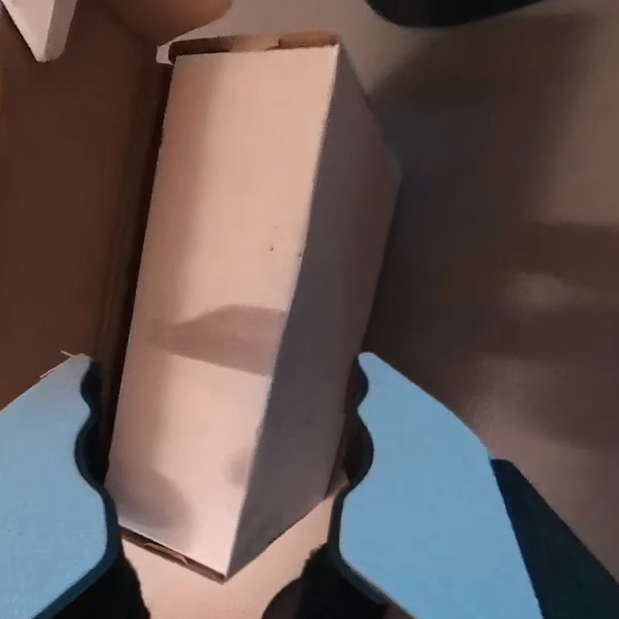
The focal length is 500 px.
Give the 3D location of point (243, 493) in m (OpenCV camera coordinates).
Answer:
(-0.019, 0.054, 0.136)

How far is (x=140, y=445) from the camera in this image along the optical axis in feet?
0.48

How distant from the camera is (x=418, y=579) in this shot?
6.6 cm

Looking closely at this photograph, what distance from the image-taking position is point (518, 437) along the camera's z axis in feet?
0.70

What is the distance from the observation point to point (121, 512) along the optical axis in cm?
14.6

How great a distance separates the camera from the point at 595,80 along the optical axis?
223 millimetres

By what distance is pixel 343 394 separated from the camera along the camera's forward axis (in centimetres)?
21.5

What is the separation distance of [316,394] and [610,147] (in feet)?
0.47

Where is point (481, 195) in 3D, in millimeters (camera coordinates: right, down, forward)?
(67, -43, 230)

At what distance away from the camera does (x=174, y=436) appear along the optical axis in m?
0.14

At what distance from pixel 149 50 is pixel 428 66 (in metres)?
0.13

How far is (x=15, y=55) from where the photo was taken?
0.11 metres

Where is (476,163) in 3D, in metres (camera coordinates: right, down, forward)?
(0.065, -0.056, 0.232)

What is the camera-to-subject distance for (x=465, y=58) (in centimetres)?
23.9

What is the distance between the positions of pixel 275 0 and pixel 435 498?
262mm
